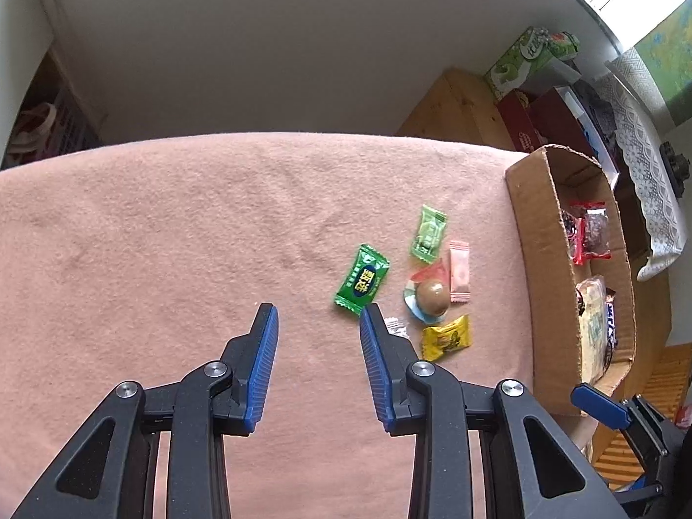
how wide would u say the green candy at x=358, y=290 is
(in inches) Answer in JSON.
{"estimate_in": 0.9}
From the image, estimate how long the green candy at x=358, y=290 really is. (in inches) Answer in JSON.
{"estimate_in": 1.8}
Nearer to camera: the cardboard box at x=544, y=168, or the pink cloth? Answer in JSON.
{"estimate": "pink cloth"}
